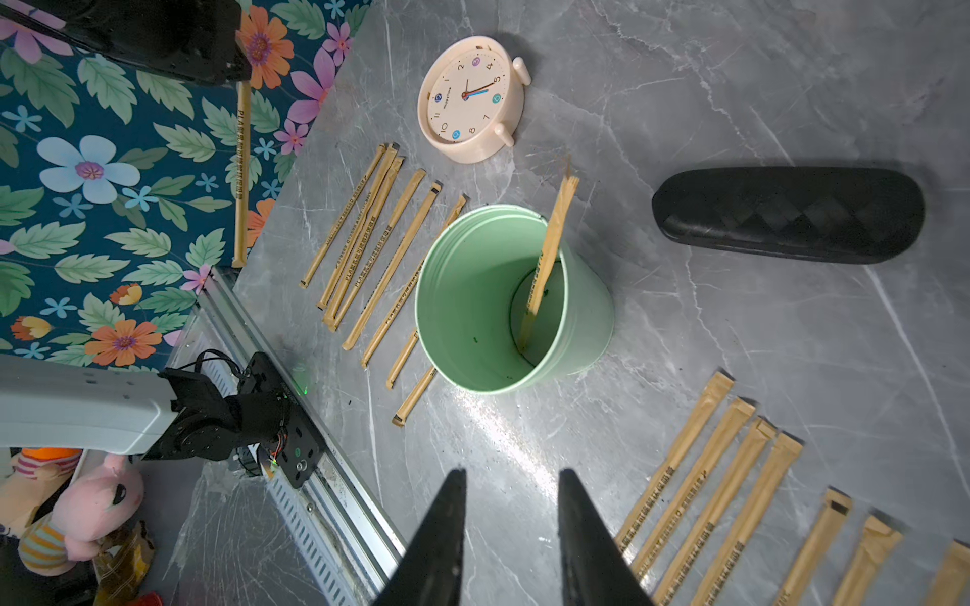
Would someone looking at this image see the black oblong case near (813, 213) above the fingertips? yes
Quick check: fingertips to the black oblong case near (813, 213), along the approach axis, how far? 172 millimetres
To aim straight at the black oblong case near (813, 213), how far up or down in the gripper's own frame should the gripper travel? 30 millimetres up
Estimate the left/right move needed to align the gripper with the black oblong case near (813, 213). 213 millimetres right
